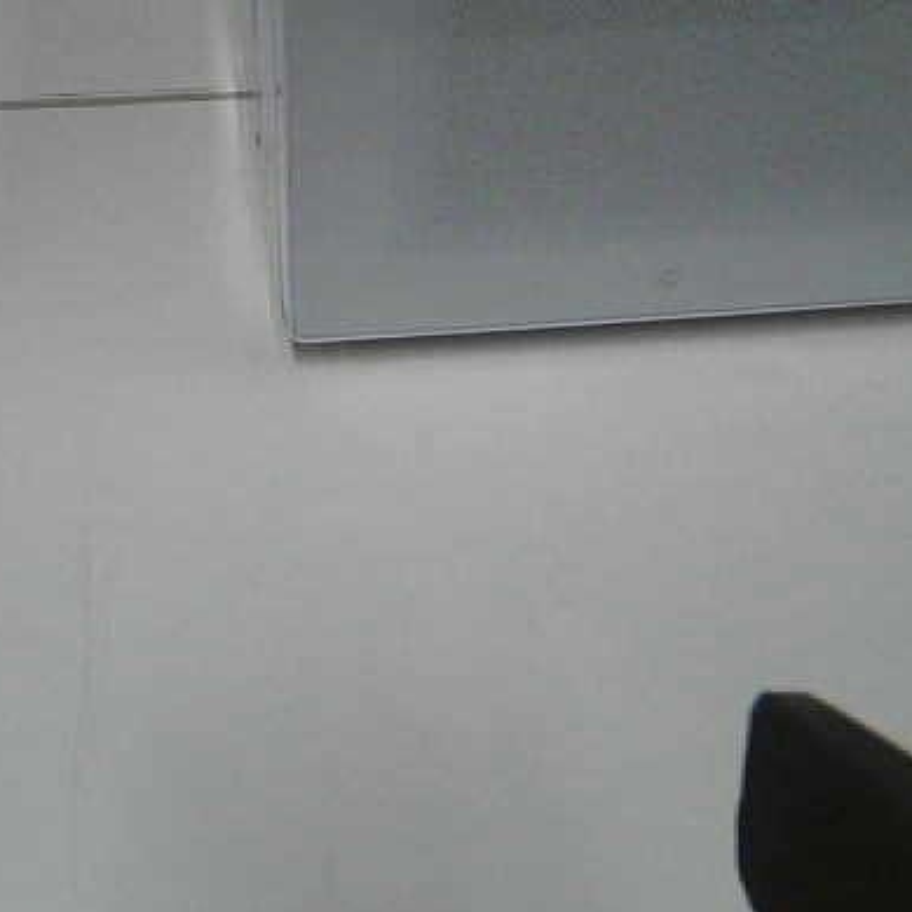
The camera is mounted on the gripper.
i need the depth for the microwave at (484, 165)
48 centimetres
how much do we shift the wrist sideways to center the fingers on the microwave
7 centimetres right
